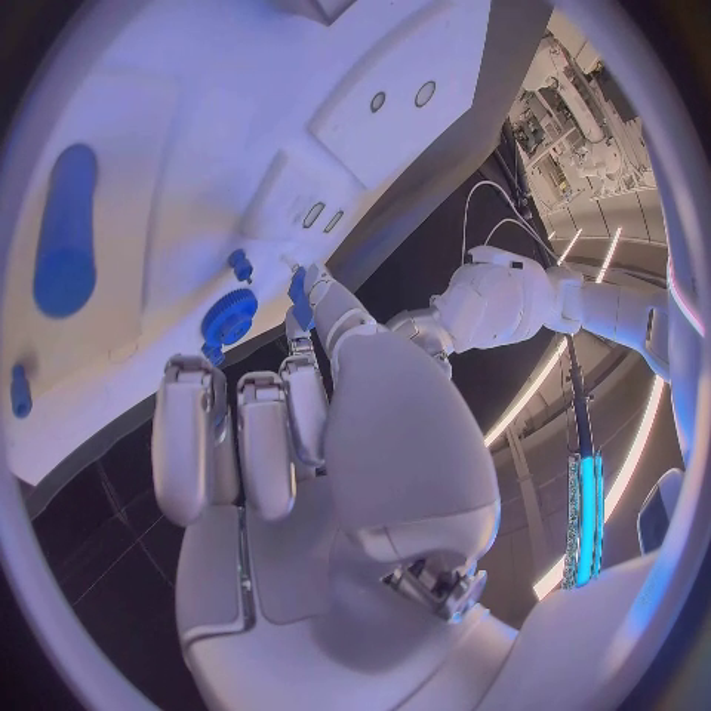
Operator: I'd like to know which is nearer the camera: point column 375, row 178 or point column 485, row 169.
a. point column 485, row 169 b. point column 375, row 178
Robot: b
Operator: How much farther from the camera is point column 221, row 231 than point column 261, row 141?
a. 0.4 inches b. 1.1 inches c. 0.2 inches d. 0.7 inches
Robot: b
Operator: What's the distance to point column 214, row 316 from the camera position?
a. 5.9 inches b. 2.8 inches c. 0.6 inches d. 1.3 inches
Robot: a
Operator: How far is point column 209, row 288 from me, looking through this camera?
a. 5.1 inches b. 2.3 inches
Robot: a
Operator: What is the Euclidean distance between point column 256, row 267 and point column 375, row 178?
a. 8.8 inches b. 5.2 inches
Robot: b
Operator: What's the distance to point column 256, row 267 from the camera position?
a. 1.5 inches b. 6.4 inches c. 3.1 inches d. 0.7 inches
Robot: b
